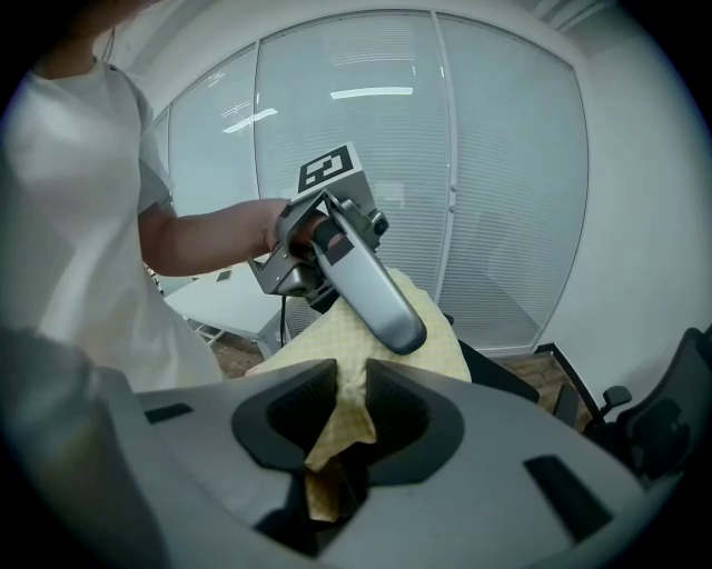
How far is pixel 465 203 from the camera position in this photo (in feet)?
2.418

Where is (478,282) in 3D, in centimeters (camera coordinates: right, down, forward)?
(75.3, 0.5, 89.9)

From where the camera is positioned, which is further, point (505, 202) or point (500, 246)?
point (500, 246)

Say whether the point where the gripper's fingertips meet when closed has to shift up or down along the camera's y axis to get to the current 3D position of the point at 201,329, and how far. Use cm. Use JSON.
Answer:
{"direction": "down", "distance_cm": 42.8}

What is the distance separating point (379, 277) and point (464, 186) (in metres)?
0.942

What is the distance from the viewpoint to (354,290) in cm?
10.3

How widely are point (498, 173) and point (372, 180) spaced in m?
0.679

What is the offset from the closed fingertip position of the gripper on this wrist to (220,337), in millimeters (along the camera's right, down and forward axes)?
(-1317, 491, 1247)

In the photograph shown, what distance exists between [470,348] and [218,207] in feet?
5.901

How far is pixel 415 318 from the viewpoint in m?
0.087

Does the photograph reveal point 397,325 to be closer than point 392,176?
Yes

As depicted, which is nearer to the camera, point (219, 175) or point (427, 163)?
point (427, 163)

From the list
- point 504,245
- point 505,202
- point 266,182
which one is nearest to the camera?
point 505,202

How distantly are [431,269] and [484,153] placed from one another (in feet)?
2.279

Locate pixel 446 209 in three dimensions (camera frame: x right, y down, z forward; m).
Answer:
(0.470, -0.376, 0.772)

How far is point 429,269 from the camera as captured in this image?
0.926 meters

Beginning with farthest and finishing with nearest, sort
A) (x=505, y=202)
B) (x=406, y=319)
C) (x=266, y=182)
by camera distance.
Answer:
(x=266, y=182)
(x=505, y=202)
(x=406, y=319)

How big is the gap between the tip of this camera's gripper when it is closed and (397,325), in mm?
45

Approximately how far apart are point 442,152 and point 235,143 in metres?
1.224

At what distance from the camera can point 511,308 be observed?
918mm

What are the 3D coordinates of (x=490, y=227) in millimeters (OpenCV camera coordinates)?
(733, -300, 754)

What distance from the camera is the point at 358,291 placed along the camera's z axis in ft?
0.333

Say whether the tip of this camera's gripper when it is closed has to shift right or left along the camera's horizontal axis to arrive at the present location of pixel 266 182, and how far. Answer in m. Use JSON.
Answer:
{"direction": "left", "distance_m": 0.533}

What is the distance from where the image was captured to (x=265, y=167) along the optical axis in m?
0.824

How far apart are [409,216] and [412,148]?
345 millimetres

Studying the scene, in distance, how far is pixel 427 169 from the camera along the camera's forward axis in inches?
27.85

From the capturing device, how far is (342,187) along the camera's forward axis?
12.0 centimetres
